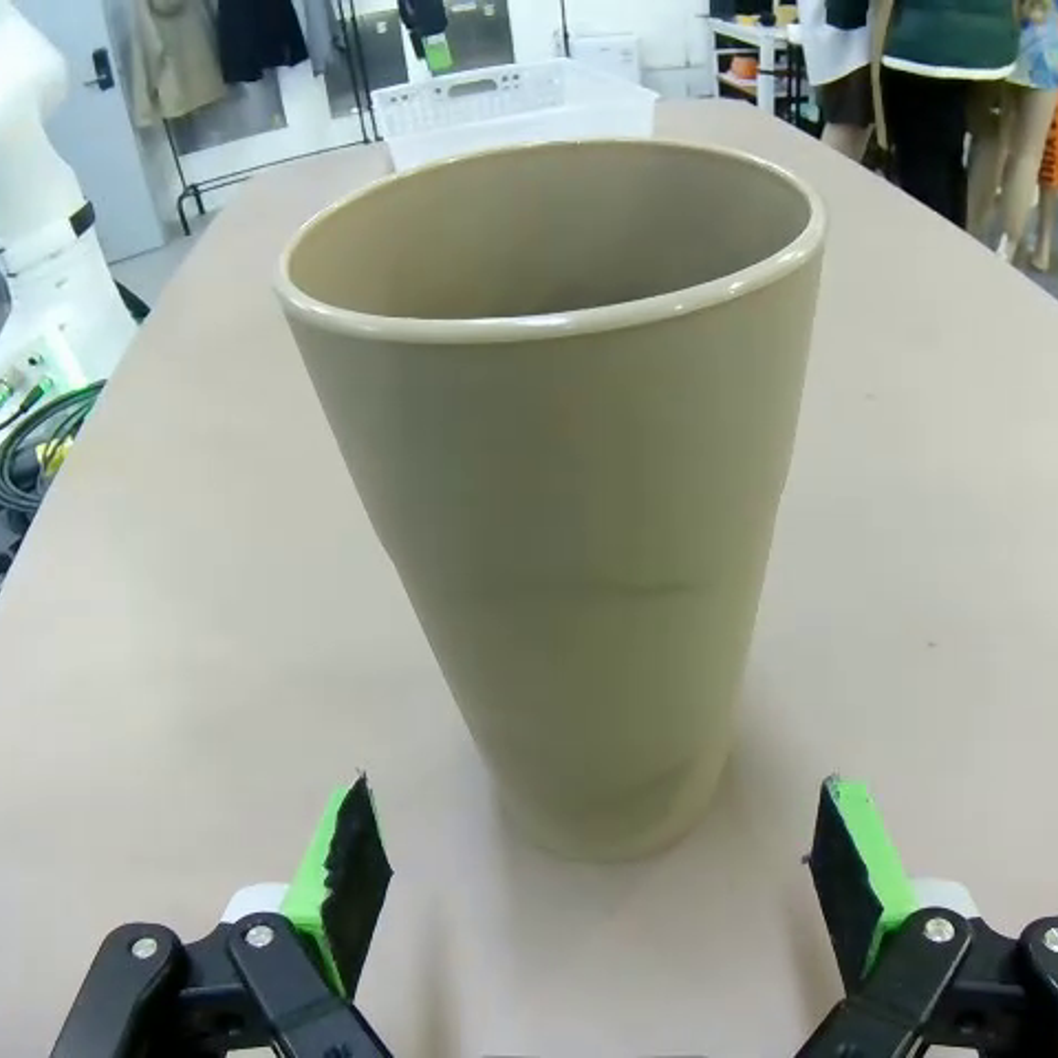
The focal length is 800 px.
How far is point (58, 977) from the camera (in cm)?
17.7
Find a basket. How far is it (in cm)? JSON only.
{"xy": [600, 109], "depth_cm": 51.3}
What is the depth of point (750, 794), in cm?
21.4
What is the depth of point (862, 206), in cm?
53.3
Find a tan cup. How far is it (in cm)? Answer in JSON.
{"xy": [552, 336], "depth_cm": 8.7}
